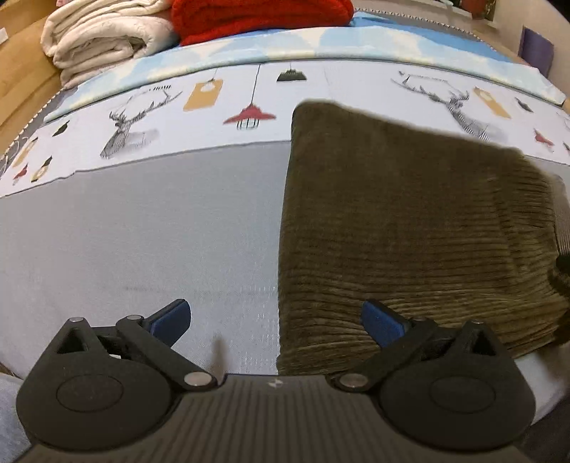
distance from the red knit located at (257,17) to point (239,261) (cm) ... 79.7
deeper object, the grey bed sheet located at (142,232) vs the red knit located at (257,17) ... red knit
nearest to cam (the light blue cloth located at (285,46)|point (351,431)) ... point (351,431)
estimated depth of point (298,145) (cm) ... 23.5
point (195,133) depth estimate (cm) ... 36.5
point (227,152) distance to camera (cm) ... 32.8
estimated depth of point (252,402) (cm) ... 5.2
depth of point (99,48) (cm) ... 60.2
